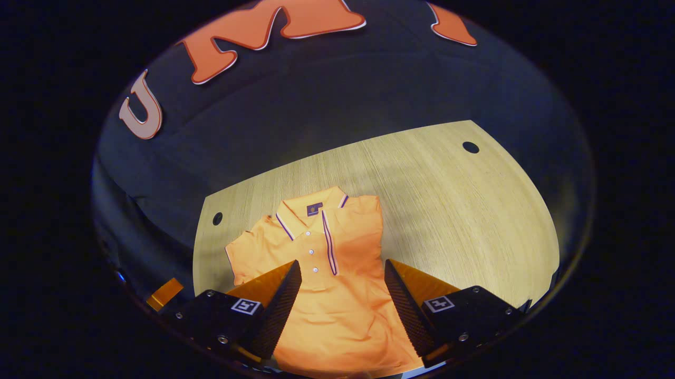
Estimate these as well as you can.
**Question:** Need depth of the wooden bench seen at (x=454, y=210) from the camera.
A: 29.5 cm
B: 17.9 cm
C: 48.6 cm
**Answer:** A

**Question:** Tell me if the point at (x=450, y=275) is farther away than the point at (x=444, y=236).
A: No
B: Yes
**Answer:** A

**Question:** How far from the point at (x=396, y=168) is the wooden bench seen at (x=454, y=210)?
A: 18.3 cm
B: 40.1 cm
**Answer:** A

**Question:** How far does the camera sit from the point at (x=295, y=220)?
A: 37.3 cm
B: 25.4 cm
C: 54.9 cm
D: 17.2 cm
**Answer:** A

